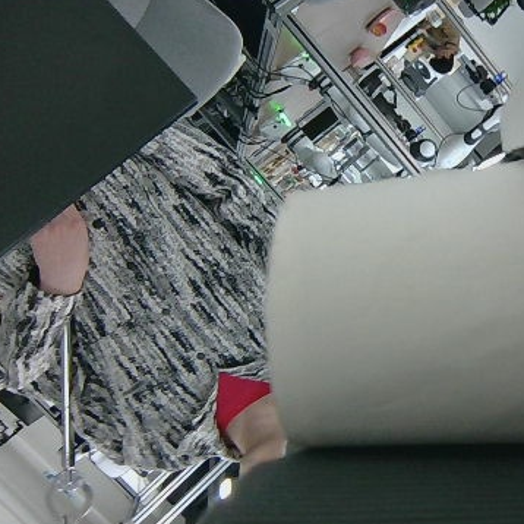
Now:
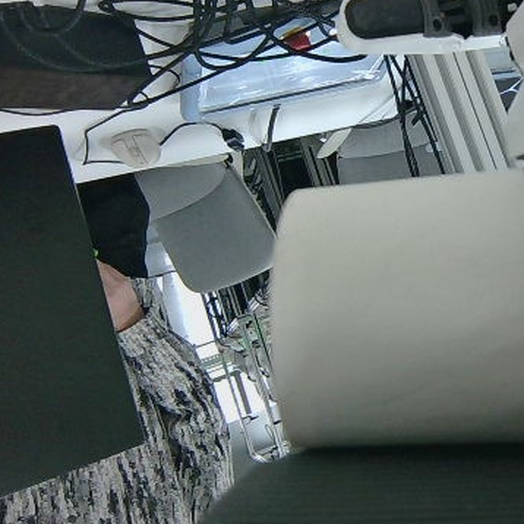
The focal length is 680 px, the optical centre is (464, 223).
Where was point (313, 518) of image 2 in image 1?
on the gripper
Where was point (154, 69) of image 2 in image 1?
out of view
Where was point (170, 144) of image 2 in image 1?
out of view
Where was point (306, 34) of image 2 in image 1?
out of view
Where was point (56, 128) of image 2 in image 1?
out of view
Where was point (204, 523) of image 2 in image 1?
on the gripper
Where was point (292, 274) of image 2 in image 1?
moved
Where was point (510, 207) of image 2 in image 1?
moved
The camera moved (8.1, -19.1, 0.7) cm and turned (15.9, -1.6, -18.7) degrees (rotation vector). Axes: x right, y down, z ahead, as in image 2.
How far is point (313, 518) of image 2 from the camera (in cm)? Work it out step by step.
In image 1: it moves with the camera, so can't triangulate
Depth by eye ≈ 10.0 cm
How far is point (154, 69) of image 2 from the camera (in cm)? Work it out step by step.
In image 1: out of view, so can't triangulate
Depth by eye ≈ 71.7 cm
